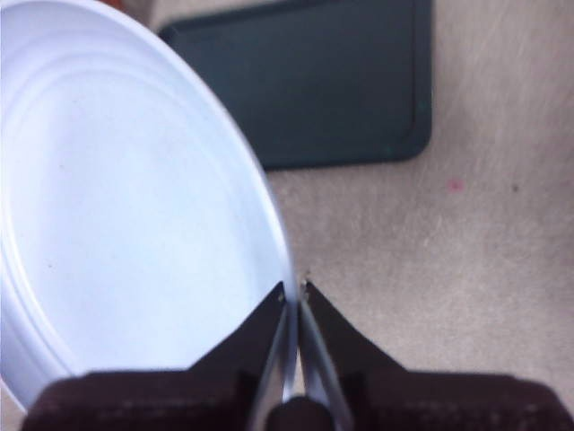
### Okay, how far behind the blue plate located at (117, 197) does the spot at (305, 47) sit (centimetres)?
18.5 centimetres

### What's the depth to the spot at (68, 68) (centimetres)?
15.3 centimetres

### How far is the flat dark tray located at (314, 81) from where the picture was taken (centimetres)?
34.2 centimetres

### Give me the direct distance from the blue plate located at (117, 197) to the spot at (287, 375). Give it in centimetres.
10.2 centimetres

